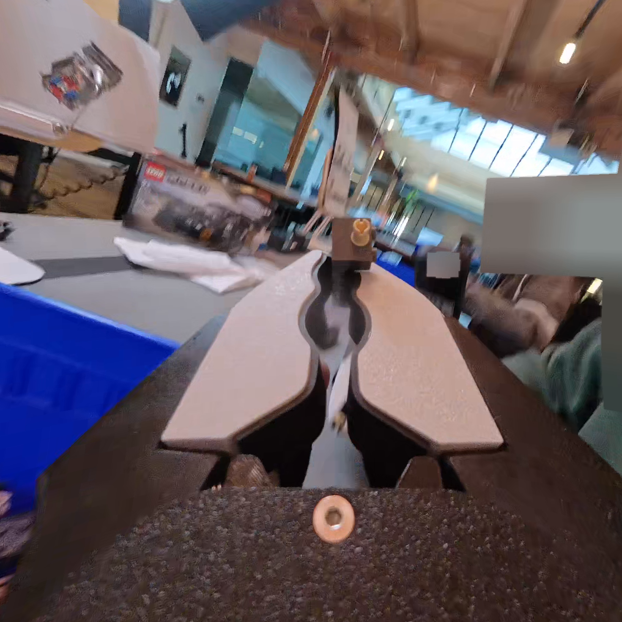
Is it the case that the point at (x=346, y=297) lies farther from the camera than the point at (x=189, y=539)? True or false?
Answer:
true
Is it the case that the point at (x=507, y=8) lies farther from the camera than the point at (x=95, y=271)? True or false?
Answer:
true
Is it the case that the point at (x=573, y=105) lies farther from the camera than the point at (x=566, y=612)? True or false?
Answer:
true
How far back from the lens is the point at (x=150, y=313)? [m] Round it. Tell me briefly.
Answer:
About 0.42 m from the camera.
